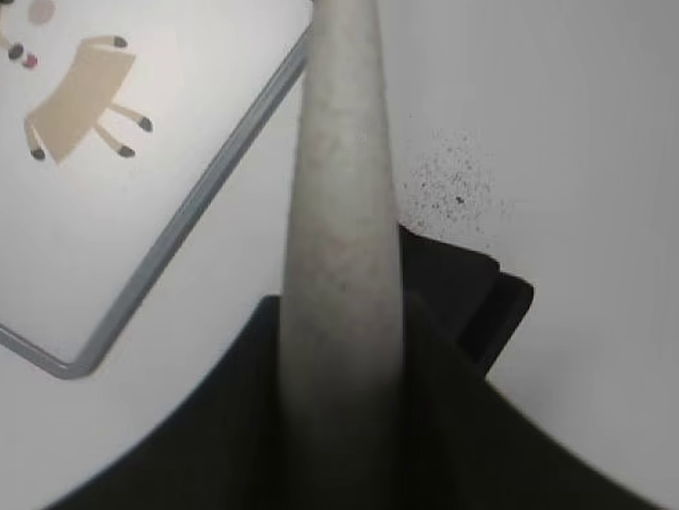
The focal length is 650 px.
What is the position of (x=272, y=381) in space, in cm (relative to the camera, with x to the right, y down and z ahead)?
(-1.0, 1.8, 9.7)

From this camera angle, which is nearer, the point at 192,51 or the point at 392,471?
the point at 392,471

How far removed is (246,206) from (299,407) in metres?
0.241

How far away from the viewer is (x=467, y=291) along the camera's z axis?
0.768ft

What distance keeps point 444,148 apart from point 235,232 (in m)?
0.115

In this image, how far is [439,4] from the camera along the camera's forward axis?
32.2 centimetres

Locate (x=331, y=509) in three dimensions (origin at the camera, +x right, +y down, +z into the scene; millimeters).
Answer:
(-1, 35, 93)

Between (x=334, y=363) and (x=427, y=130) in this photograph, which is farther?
(x=427, y=130)

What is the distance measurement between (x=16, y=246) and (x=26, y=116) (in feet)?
0.200

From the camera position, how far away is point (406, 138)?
1.080 feet

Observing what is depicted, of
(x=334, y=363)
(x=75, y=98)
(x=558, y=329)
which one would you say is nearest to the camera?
(x=334, y=363)

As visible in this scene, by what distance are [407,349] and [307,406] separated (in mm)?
18

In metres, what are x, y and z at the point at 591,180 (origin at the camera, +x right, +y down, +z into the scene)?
(0.132, -0.039, 0.340)

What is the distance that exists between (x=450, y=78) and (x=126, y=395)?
0.227m

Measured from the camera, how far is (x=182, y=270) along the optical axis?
0.328 m

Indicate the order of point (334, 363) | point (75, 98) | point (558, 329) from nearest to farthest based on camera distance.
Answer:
1. point (334, 363)
2. point (75, 98)
3. point (558, 329)

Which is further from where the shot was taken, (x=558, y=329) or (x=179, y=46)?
(x=558, y=329)

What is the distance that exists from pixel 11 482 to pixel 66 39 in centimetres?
21.5

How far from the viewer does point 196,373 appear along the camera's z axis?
33.4 cm

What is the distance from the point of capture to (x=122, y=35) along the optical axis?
0.306 metres

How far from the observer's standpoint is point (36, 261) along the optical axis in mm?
315

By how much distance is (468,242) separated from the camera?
0.338m

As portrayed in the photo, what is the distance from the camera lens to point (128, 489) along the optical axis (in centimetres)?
6.7
